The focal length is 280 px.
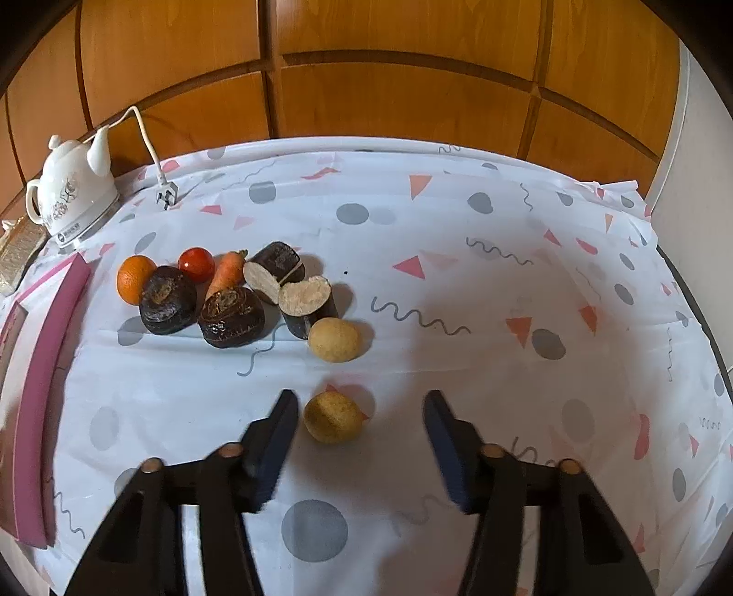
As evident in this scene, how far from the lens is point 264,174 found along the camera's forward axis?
0.302 metres

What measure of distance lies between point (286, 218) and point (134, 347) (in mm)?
172

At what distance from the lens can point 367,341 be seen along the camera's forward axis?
168 millimetres

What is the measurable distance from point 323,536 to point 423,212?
0.876 feet

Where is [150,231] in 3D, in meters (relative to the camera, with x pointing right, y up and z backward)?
(-0.228, 0.096, -0.233)

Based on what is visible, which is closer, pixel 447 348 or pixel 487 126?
pixel 447 348

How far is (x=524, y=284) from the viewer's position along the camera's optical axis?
20.4 centimetres

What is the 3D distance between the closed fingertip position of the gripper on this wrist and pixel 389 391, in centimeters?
2.3

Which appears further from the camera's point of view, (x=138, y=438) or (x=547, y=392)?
(x=547, y=392)

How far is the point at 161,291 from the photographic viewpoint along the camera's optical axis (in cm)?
15.5

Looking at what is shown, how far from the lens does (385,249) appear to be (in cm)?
22.3

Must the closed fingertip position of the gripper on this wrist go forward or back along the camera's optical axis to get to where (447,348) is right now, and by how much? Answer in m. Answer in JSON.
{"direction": "forward", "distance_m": 0.036}

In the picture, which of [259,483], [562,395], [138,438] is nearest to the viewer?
[259,483]

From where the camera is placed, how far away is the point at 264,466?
0.068m

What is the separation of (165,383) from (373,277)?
0.159 metres

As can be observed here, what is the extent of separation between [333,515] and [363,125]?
42.3 cm

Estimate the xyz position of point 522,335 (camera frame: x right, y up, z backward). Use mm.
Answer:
(111, -11, -172)

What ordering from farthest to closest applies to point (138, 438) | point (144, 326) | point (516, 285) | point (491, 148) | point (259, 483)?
point (491, 148) > point (516, 285) > point (144, 326) > point (138, 438) > point (259, 483)

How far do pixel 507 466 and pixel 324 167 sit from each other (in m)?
0.352

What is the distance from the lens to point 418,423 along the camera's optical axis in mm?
136

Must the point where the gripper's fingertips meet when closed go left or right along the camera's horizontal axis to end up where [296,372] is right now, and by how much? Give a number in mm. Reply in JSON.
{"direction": "left", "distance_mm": 37}

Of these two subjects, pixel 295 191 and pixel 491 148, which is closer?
pixel 295 191

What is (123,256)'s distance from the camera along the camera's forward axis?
8.44 inches

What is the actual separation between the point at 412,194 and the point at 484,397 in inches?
8.19

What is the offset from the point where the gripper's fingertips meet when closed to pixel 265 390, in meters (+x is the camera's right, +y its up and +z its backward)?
(-0.052, -0.002, -0.014)

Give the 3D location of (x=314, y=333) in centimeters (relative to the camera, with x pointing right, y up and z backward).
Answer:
(-2.4, -0.7, -14.7)

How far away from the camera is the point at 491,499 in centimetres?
5.1
